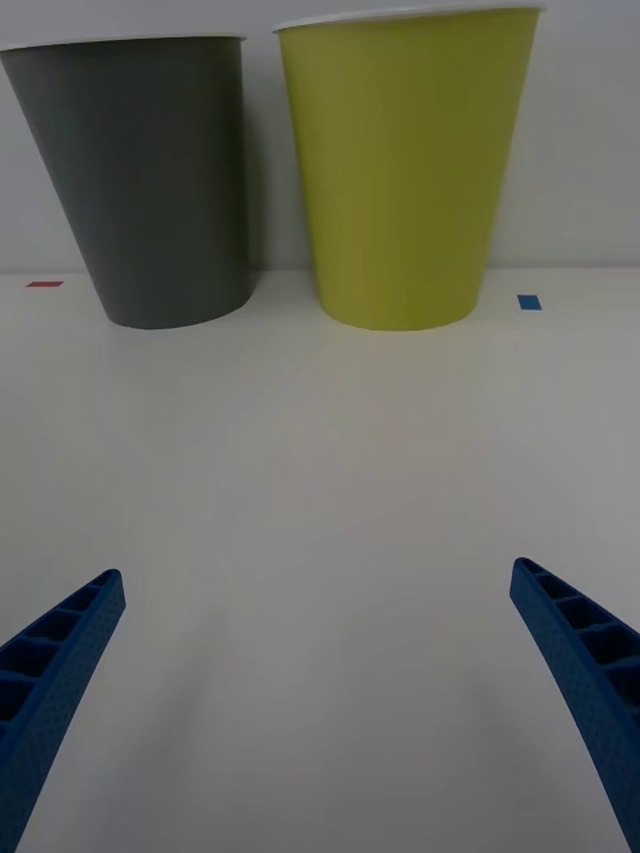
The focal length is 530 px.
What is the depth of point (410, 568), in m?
0.253
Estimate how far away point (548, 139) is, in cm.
51.8
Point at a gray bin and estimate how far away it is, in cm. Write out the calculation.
Pixel: (147, 164)
Endpoints: (120, 41), (132, 326)
Apparent size = √((132 − 120)² + (326 − 41)²) = 285 px
Actual size ≈ 23.1 cm
Depth = focal length × actual size / apparent size = 530 × 23.1 / 285 = 43.0 cm
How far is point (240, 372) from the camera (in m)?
0.426
